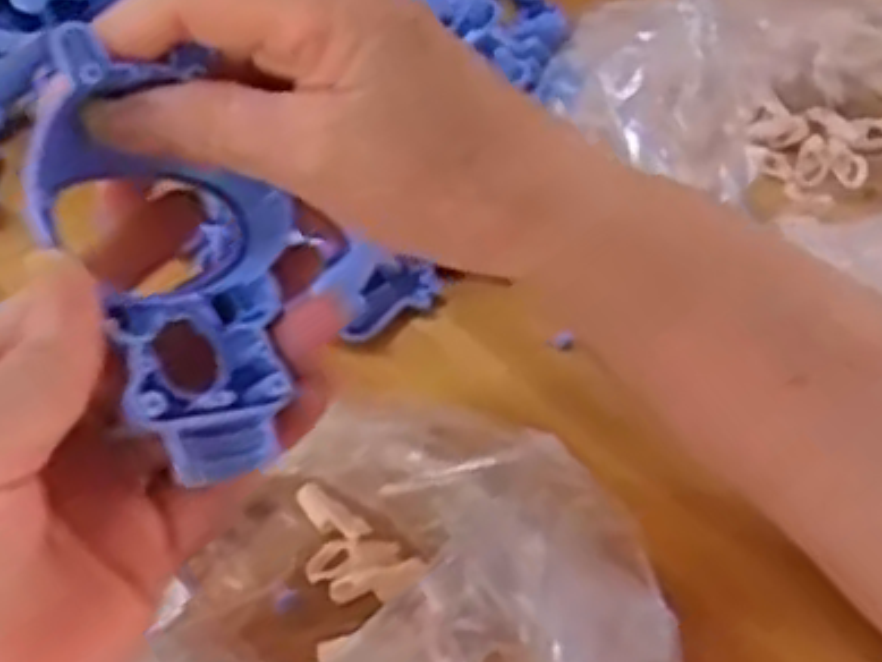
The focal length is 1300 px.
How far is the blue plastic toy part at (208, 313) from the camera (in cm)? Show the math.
Edge pixels: (62, 24), (276, 456)
Real span ≈ 10.7 cm
Span in the image = √((276 − 62)² + (456 − 24)²) = 482 px
Distance = focal length × real span ÷ span in the image = 1300 × 10.7 ÷ 482 = 28.9 cm
